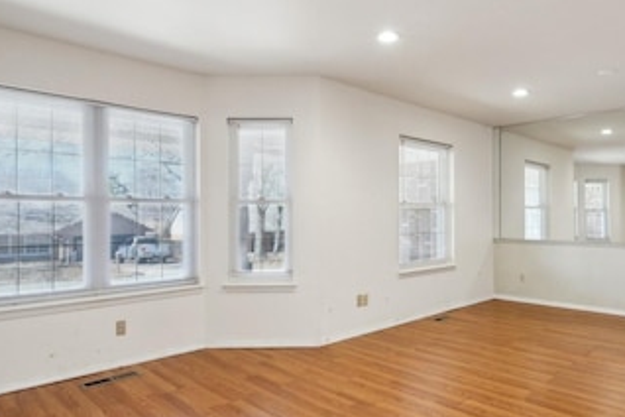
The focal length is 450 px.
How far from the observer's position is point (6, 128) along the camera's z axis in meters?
3.48

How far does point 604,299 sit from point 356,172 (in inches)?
149

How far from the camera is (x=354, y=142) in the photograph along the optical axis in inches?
181

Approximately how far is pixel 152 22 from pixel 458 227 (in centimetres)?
436

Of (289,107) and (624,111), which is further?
(624,111)

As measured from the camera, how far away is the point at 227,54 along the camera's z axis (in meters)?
3.75

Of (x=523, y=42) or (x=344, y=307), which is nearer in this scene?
(x=523, y=42)

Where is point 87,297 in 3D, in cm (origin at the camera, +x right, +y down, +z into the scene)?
(-174, 71, 372)

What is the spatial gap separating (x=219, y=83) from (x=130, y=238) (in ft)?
5.32

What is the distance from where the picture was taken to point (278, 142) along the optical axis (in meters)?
4.40

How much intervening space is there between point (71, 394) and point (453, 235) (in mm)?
4467

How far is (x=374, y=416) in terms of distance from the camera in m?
2.75

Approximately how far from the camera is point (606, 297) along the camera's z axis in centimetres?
546

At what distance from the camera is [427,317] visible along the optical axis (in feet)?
17.6

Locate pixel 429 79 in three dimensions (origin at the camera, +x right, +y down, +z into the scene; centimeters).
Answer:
(117, -125, 428)

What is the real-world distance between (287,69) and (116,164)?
5.52 ft

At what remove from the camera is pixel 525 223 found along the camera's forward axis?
258 inches

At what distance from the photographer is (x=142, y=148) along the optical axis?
4061 millimetres

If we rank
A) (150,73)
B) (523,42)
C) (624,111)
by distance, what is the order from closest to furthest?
(523,42) → (150,73) → (624,111)

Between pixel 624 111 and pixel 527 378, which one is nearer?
pixel 527 378

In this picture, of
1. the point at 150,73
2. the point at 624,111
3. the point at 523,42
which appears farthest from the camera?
the point at 624,111

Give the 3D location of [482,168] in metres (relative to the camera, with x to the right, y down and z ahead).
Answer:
(2.52, -0.58, 6.30)

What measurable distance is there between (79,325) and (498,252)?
18.0 ft
